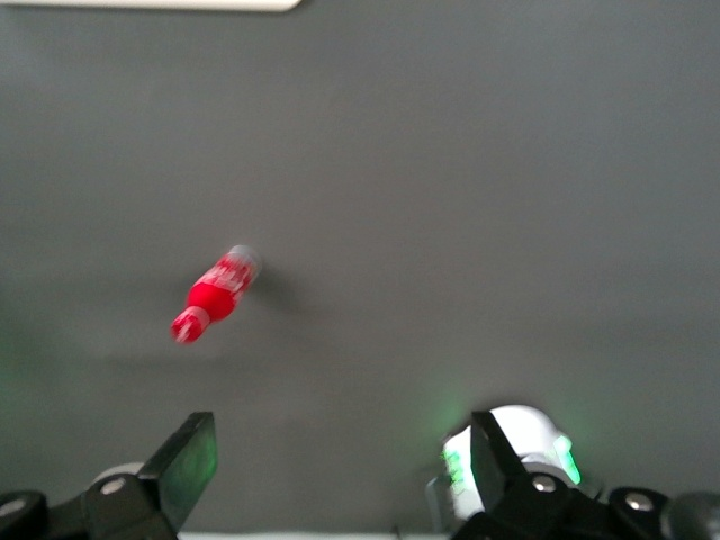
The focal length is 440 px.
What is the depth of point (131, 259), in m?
0.585
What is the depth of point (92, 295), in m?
0.603
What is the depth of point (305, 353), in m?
0.629
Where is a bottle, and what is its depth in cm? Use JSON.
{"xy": [216, 293], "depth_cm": 49.6}
